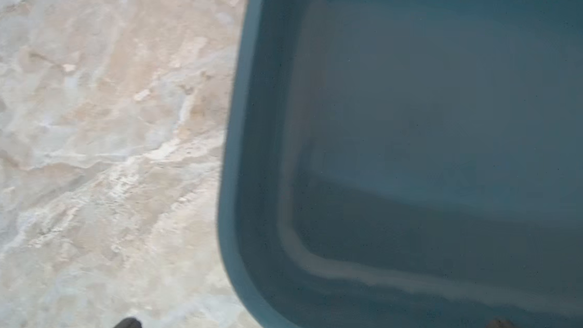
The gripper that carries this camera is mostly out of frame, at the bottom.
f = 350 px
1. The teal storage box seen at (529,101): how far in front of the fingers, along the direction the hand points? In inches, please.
Still 5.8 inches.
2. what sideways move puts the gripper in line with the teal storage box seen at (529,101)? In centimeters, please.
I'd say 13.7 centimeters to the right.
